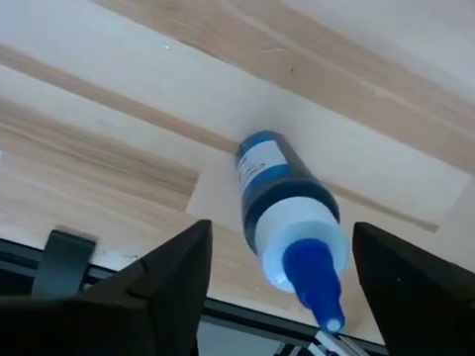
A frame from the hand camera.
> How far is the upright blue-capped bottle at [285, 203] from my fingertips? In centimeters, please. Just the number.
1.5
